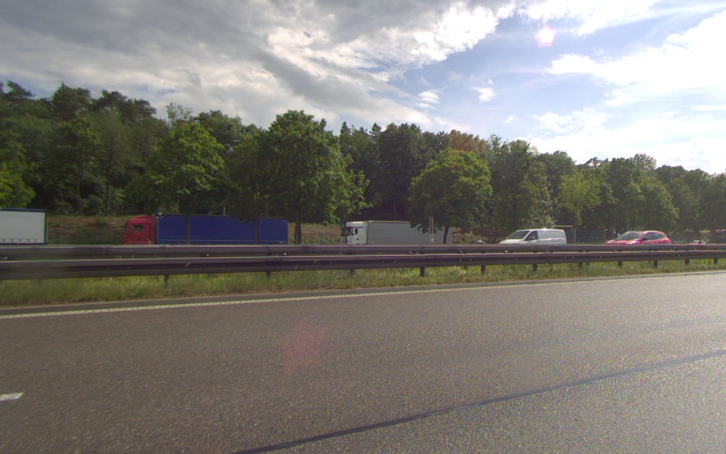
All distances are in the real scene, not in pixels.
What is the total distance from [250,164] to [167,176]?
27.6 feet

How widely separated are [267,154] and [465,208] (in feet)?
64.9

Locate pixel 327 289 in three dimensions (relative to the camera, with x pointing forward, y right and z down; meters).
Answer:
(10.57, -0.75, 1.31)

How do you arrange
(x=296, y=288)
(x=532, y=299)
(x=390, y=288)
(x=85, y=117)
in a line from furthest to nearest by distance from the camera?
1. (x=85, y=117)
2. (x=390, y=288)
3. (x=296, y=288)
4. (x=532, y=299)

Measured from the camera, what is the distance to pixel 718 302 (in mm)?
8883

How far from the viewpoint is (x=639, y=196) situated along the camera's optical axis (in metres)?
59.2

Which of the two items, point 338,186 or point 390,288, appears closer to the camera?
point 390,288

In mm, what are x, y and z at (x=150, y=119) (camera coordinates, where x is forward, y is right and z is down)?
(62380, -26260, -12848)

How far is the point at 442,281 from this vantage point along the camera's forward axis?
1201 centimetres

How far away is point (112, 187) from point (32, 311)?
7423 cm

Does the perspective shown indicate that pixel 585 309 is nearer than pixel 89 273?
Yes

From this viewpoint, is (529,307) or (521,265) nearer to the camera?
(529,307)

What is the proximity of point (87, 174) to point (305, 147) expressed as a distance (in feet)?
152

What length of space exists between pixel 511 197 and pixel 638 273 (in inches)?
1475

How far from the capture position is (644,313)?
25.4ft

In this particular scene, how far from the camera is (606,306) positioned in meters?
8.13

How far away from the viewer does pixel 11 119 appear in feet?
199

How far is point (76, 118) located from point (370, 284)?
6508 cm

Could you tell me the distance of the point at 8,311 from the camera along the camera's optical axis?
7693mm

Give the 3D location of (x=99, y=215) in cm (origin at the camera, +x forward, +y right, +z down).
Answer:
(6207, -3203, -137)

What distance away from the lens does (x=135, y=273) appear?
1028 cm

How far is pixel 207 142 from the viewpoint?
35.4m

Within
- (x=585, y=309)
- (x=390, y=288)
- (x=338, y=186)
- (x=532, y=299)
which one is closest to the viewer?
(x=585, y=309)
